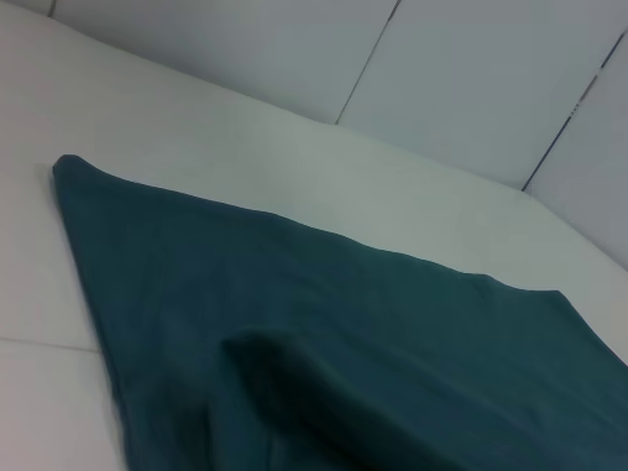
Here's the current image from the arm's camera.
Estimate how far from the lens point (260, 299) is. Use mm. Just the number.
486
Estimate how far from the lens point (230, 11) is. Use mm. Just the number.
927
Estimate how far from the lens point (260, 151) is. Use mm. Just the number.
777
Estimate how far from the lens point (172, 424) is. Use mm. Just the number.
338
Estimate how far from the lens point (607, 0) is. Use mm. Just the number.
1121
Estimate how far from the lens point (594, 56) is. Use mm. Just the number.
1165
